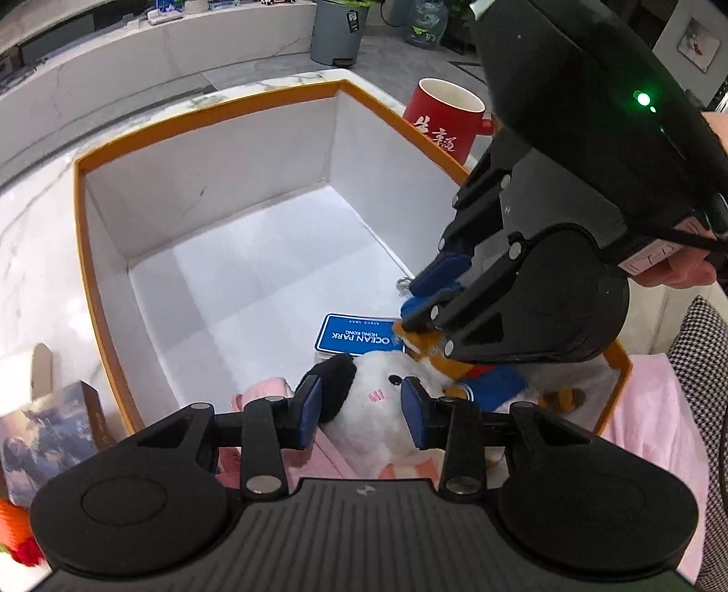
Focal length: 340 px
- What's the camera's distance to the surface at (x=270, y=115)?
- I'd estimate 21.8 centimetres.
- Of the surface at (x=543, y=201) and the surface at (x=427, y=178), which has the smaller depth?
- That would be the surface at (x=543, y=201).
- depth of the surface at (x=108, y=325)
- Maybe 11.9 centimetres.
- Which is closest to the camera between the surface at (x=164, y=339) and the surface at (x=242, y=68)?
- The surface at (x=164, y=339) sits closer.
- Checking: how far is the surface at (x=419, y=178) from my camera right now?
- Its depth is about 22.2 centimetres.
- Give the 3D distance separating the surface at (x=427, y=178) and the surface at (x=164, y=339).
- Best guess: 21.6 centimetres.
